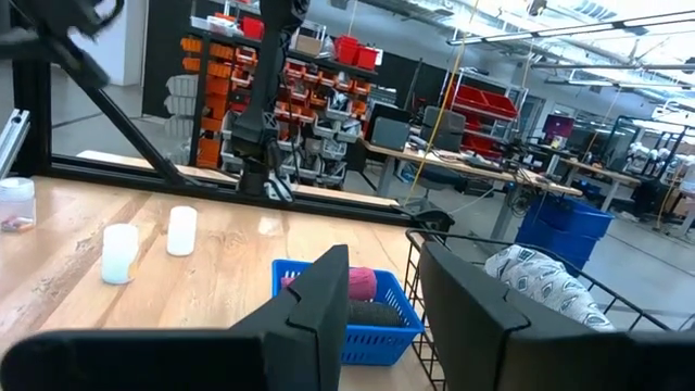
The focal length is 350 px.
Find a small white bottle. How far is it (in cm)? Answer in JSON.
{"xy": [185, 215], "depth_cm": 46.6}
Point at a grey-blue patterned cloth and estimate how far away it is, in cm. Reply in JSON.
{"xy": [519, 266], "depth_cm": 41.3}
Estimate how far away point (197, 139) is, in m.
2.40
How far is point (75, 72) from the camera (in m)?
0.35
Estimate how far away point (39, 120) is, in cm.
58.5
